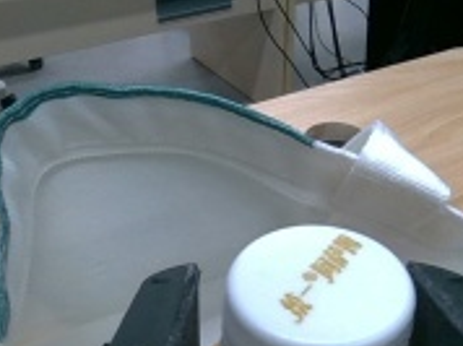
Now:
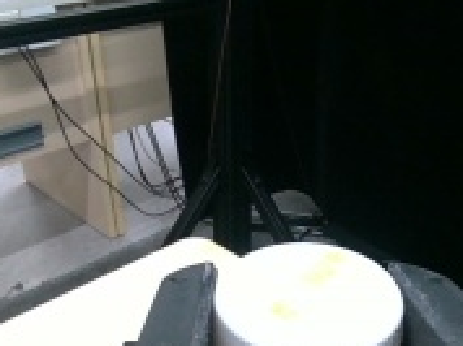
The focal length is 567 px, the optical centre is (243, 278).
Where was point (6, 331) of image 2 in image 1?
[305, 98]
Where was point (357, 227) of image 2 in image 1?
out of view
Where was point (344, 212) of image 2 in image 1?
out of view
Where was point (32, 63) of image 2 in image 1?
out of view
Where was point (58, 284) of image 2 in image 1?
hidden
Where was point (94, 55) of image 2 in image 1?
out of view
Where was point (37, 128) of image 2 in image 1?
out of view
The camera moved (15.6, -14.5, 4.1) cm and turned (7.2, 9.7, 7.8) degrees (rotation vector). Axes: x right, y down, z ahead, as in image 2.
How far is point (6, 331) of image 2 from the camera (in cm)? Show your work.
Match in image 1: (305, 98)
Lens distortion: small
Without the rotation = (305, 98) rotated by (-7.2, -9.7, -7.8) degrees = (189, 174)
Disparity in x = 189 − 6 = 183 px
Pixels from centre = 189 − 243 = -54 px
Depth = (focal length × move right − pixels from centre × move ahead) ÷ disparity = (567 × 15.6 − (-54) × 4.1) ÷ 183 = (8845.2 − (-221.4)) ÷ 183 = 9066.6 ÷ 183 = 49.5 cm
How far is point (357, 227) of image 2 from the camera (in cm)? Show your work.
Match in image 1: out of view, so can't triangulate
Depth ≈ 155.4 cm
